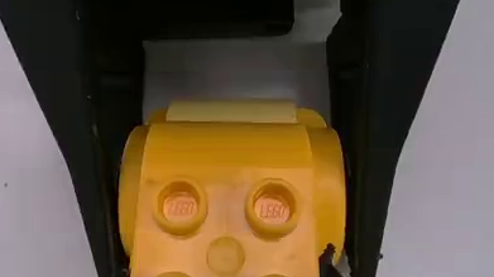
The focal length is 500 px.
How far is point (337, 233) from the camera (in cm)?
10.0
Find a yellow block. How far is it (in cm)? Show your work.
Location: (231, 205)
Edge pixels: (132, 259), (317, 259)
Span in the image = 317 - 132 = 185 px
True span: about 3.2 cm
Distance = focal length * true span / span in the image = 500 * 3.2 / 185 = 8.6 cm
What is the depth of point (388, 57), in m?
0.10
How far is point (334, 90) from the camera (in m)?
0.15
